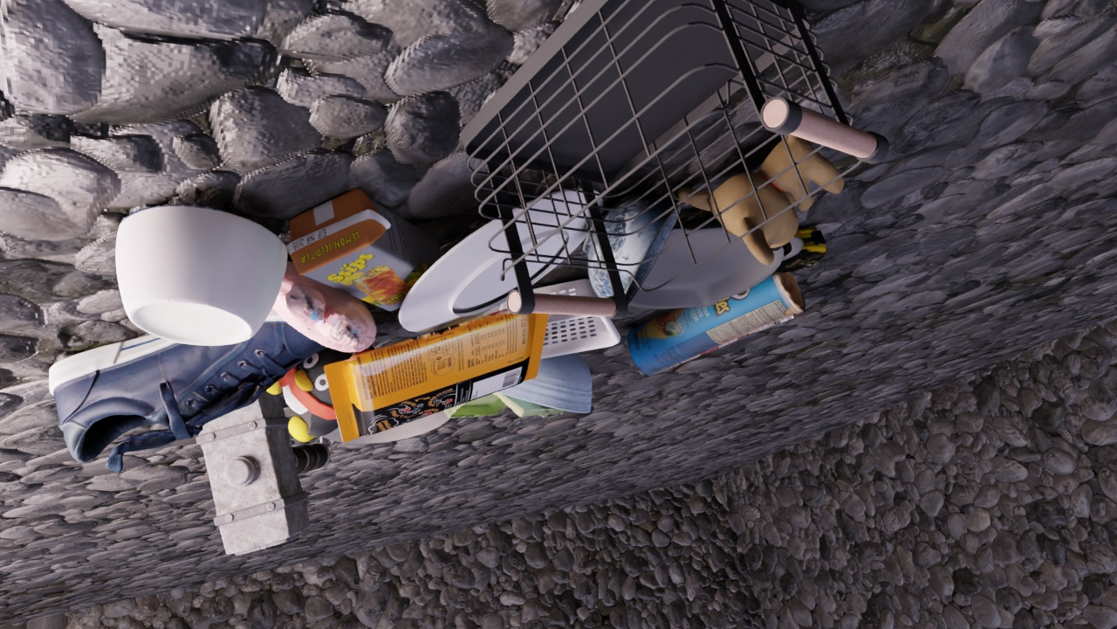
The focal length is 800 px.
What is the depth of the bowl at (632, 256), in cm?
72.7
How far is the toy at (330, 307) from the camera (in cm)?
65.8
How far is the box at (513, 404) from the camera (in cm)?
111.1
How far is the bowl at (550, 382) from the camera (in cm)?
99.1
